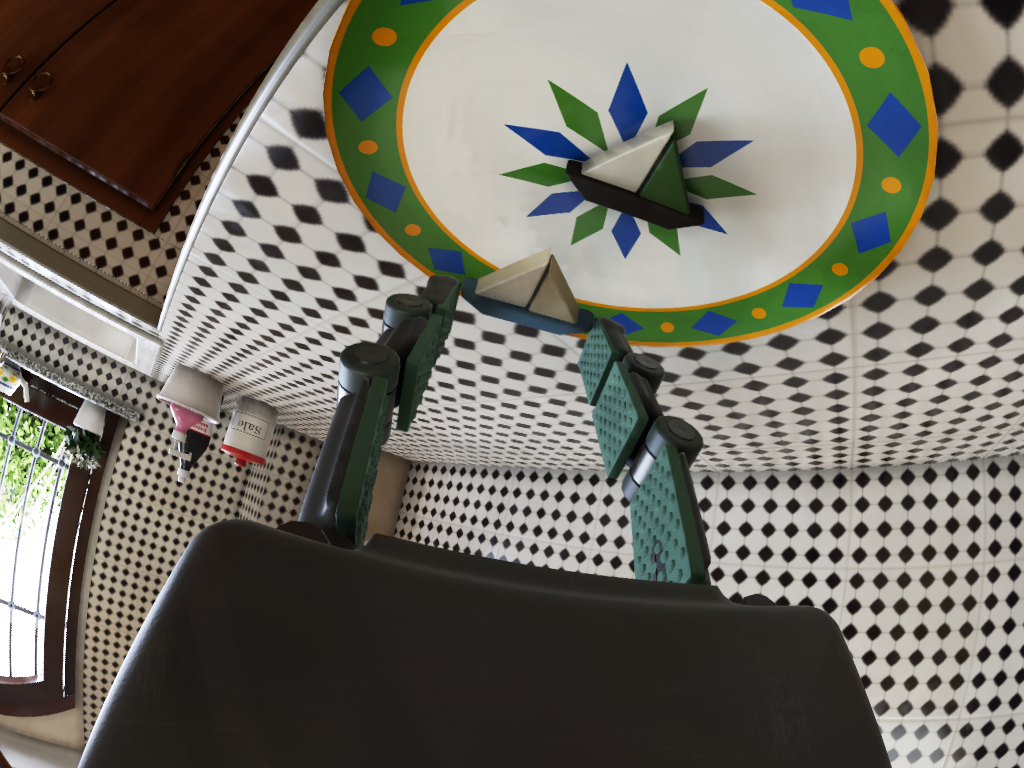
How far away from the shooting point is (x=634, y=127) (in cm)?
13.6

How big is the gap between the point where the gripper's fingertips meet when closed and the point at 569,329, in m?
0.02

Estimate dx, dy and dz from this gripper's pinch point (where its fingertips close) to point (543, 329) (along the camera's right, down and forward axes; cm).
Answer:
(0.9, -0.8, 1.6)

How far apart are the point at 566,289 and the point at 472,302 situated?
38mm

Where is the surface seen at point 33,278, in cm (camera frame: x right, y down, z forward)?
(-73.3, -16.2, 38.8)

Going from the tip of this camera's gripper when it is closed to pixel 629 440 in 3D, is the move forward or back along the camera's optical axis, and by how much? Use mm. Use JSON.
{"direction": "back", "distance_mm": 44}

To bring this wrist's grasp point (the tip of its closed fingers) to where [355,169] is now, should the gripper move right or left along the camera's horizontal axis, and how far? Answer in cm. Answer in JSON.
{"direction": "left", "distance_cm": 7.0}

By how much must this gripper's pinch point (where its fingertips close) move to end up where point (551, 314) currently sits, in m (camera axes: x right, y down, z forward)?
(0.012, -0.013, 0.007)

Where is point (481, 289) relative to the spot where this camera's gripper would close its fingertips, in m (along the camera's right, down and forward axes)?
(-0.016, -0.022, 0.003)

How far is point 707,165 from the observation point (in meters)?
0.14

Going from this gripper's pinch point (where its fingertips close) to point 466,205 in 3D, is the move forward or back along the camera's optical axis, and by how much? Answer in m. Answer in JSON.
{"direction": "forward", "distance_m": 0.023}

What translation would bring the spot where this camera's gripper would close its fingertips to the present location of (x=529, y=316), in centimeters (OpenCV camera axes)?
(0.3, -1.2, 0.9)

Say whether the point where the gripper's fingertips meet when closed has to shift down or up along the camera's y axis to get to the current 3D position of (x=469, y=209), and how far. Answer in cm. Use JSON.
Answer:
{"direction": "up", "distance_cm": 6.5}

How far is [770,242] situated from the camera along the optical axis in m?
0.17

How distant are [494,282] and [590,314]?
0.04 m

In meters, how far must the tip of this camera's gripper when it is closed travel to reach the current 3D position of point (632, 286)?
0.09

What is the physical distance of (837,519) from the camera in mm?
460

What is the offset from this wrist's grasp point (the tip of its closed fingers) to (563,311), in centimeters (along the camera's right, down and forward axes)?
(1.6, -1.3, 0.3)

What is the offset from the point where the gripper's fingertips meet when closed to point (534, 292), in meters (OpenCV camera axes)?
(0.005, -0.021, 0.002)

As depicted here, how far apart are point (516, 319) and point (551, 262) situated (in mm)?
36
